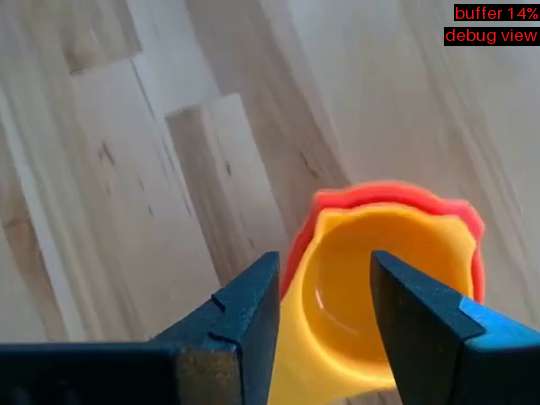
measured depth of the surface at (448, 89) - 20.7 cm
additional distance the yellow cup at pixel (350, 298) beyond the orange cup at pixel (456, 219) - 2.2 cm
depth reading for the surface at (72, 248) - 21.1 cm
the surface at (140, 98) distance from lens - 21.5 cm
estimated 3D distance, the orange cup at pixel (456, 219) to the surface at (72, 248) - 19.9 cm
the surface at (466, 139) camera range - 20.5 cm
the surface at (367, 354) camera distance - 15.0 cm
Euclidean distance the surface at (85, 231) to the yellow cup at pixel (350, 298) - 14.9 cm
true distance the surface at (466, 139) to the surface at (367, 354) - 13.6 cm
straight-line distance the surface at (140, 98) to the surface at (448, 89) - 17.8 cm
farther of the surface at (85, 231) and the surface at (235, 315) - The surface at (85, 231)
